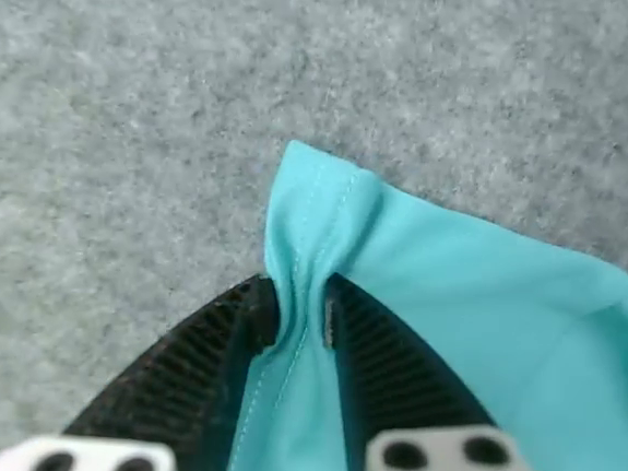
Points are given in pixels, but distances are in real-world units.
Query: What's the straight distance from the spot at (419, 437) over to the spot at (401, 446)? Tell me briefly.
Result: Roughly 0.003 m in a straight line.
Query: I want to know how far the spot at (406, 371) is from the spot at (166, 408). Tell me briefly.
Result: About 0.046 m apart.
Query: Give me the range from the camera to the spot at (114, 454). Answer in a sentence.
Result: It's about 0.074 m away.
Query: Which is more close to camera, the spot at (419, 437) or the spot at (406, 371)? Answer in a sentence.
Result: The spot at (419, 437) is the nearer one.
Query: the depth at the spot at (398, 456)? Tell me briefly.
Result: About 0.078 m from the camera.
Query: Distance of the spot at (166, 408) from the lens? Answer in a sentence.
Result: That's 0.090 m.
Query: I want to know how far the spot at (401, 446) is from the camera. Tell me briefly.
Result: About 0.079 m from the camera.
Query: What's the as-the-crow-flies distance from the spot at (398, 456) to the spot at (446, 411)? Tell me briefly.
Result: Roughly 0.016 m.
